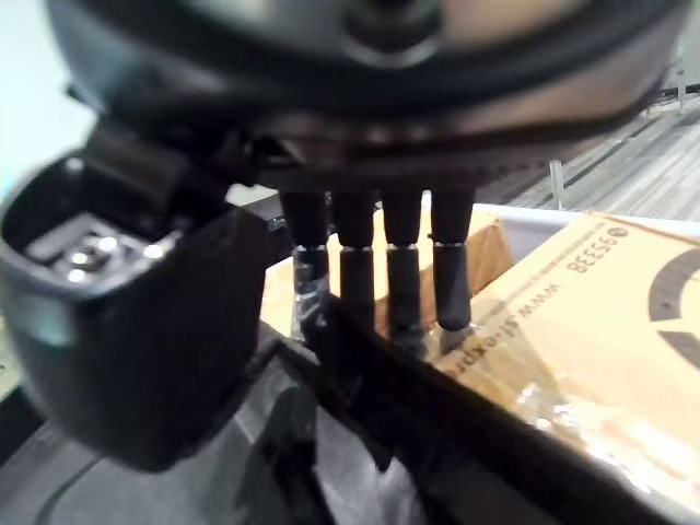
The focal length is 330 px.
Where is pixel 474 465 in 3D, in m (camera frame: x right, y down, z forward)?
(0.026, 0.044, 0.075)

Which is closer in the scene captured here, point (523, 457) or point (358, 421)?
point (523, 457)

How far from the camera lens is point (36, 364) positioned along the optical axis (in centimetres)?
4.8

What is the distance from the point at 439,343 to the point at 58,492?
18.1cm

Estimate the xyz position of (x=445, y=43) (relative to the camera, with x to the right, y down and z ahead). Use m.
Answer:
(0.011, -0.030, 0.043)

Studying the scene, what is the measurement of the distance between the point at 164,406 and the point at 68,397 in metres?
0.013

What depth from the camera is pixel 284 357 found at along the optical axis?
0.100 meters

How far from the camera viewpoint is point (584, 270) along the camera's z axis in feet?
0.518

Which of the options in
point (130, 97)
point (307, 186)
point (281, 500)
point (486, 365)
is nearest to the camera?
point (130, 97)

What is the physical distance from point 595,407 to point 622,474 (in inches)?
0.82

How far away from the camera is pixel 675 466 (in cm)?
8.6

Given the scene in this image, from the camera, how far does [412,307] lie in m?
0.125

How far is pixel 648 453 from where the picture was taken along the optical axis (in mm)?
90

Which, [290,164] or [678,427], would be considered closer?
[290,164]

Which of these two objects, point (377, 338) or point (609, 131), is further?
point (377, 338)

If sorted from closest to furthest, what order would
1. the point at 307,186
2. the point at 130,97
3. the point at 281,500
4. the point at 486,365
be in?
the point at 130,97
the point at 307,186
the point at 281,500
the point at 486,365

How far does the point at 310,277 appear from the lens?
107 mm

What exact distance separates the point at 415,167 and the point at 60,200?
5.9 cm

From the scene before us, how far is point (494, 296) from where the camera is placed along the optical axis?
15.8 cm

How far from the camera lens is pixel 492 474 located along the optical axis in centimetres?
7.2

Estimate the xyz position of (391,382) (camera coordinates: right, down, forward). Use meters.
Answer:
(0.009, 0.031, 0.091)

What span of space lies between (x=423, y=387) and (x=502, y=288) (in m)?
0.098

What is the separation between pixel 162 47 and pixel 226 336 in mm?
47
